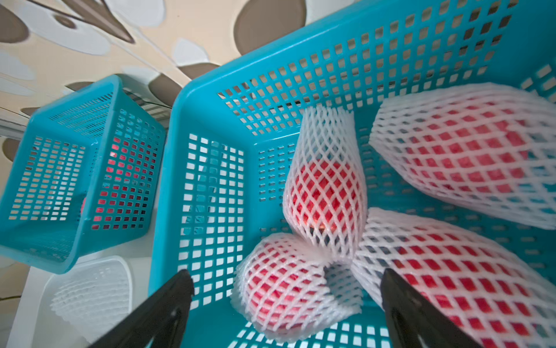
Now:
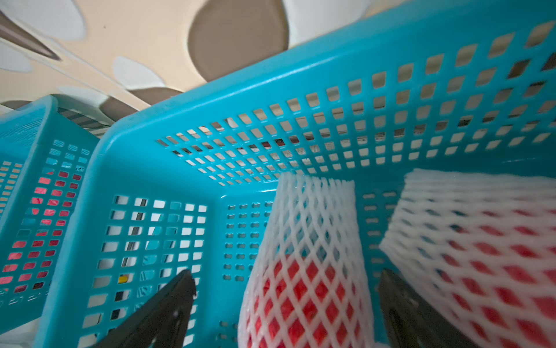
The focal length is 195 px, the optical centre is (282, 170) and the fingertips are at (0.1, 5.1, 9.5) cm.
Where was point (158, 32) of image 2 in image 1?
[215, 18]
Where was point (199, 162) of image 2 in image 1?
[242, 112]
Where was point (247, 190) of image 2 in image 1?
[273, 137]
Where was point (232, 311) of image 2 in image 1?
[268, 220]
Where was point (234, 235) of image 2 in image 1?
[265, 171]
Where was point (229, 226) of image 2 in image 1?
[261, 166]
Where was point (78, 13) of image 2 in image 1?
[162, 6]
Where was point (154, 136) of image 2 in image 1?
[217, 89]
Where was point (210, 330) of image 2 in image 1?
[253, 234]
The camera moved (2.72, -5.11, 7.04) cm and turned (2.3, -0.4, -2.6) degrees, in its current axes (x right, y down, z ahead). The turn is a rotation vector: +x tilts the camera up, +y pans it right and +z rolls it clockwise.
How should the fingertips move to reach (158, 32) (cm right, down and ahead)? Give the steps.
Match in image 1: (215, 18)
Lens distortion: small
With the camera's turn undone = (215, 18) rotated by (-2.3, 0.4, 2.6) degrees = (225, 28)
Parallax in x = 225 - 158 = 67 px
Pixels from centre = 225 - 282 = -57 px
Depth = (focal length * move right - pixels from centre * move ahead) / parallax = (195 * 2.72 - (-57) * 7.04) / 67 = (530.4 - (-401.28)) / 67 = 931.68 / 67 = 13.9 cm
Right of the camera ≈ -8.9 cm
Down from the camera ≈ -9.2 cm
From the fingertips = (right, down, depth) - fingertips = (-8.9, -9.2, 13.9) - (0.1, 5.1, 9.5) = (-9.0, -14.3, 4.4) cm
Would the fingertips close on that exact spot? no
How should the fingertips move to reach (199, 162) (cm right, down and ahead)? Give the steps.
Match in image 1: (242, 112)
Lens distortion: small
With the camera's turn undone = (242, 112) rotated by (-2.3, 0.4, 2.6) degrees = (246, 119)
Parallax in x = 246 - 199 = 47 px
Pixels from centre = 246 - 282 = -36 px
Depth = (focal length * move right - pixels from centre * move ahead) / parallax = (195 * 2.72 - (-36) * 7.04) / 47 = (530.4 - (-253.44)) / 47 = 783.84 / 47 = 16.7 cm
Right of the camera = (x - centre x) * depth / focal length = (199 - 282) * 16.7 / 195 = -7.1 cm
Down from the camera = (y - centre y) * depth / focal length = (162 - 170) * 16.7 / 195 = -0.7 cm
From the fingertips = (right, down, depth) - fingertips = (-7.1, -0.7, 16.7) - (0.1, 5.1, 9.5) = (-7.2, -5.8, 7.2) cm
Would the fingertips close on that exact spot? no
